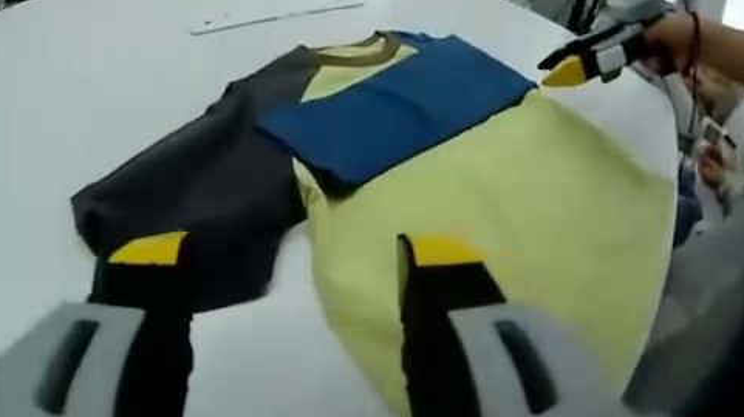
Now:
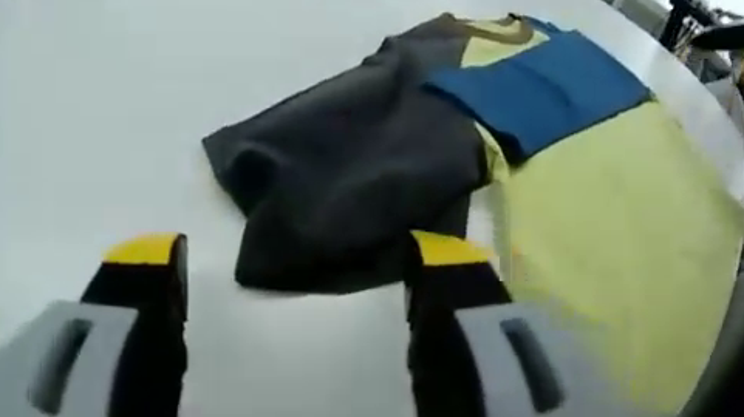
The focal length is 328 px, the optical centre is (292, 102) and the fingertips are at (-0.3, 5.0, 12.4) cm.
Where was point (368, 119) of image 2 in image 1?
[196, 170]
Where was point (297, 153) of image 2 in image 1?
[130, 208]
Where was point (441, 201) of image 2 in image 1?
[243, 244]
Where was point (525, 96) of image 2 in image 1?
[363, 123]
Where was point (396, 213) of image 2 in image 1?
[206, 259]
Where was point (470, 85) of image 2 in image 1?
[297, 123]
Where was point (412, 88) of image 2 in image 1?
[246, 131]
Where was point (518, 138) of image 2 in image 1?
[336, 171]
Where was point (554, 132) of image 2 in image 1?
[396, 154]
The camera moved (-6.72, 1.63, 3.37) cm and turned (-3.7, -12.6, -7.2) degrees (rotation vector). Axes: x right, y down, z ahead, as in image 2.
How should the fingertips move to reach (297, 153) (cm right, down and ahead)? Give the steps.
Match in image 1: (130, 208)
Lens distortion: too large to triangulate
Depth ≈ 16.3 cm
Right of the camera = (x − centre x) × depth / focal length = (297 − 292) × 16.3 / 328 = 0.2 cm
Down from the camera = (y − centre y) × depth / focal length = (153 − 102) × 16.3 / 328 = 2.5 cm
Offset = (right, down, depth) − fingertips = (0.2, 2.5, 16.3) − (-0.3, 5.0, 12.4) = (0.5, -2.5, 3.9) cm
Between the fingers? no
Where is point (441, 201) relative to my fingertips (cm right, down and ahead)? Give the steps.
Match in image 1: (243, 244)
Lens distortion: too large to triangulate
Depth ≈ 14.1 cm
Right of the camera ≈ 7.2 cm
Down from the camera ≈ 4.8 cm
Offset = (right, down, depth) − fingertips = (7.2, 4.8, 14.1) − (-0.3, 5.0, 12.4) = (7.5, -0.2, 1.7) cm
Between the fingers? no
